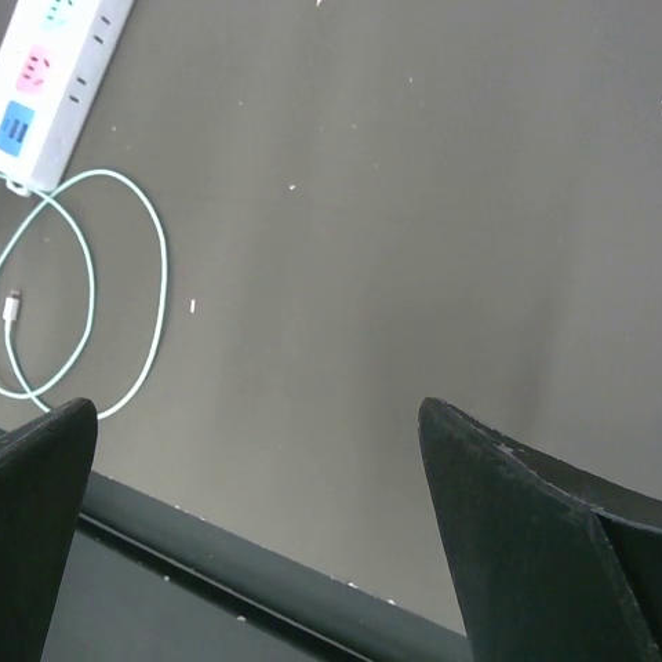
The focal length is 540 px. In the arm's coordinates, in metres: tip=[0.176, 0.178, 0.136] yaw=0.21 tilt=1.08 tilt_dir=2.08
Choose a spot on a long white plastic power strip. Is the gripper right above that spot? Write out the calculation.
Long white plastic power strip: at (57, 48)
Spot straight below the gripper: (387, 407)
Gap right in the picture: about -0.208 m
Gap up in the picture: about 0.234 m
Picture right, in the arm's axes = (cos(yaw), sin(yaw)) = (cos(0.21), sin(0.21)) = (0.978, 0.208)
Picture up, in the arm's axes = (-sin(yaw), cos(yaw)) = (-0.208, 0.978)
Move = gap right * picture right + gap up * picture up = -0.208 * (0.978, 0.208) + 0.234 * (-0.208, 0.978) = (-0.252, 0.186) m
Target = tip + move = (0.176, 0.178) + (-0.252, 0.186) = (-0.076, 0.364) m
Length of the move = sqrt((-0.252)^2 + 0.186^2) = 0.313 m
Lined up (within 0.02 m)? 0.313 >= 0.02, so no
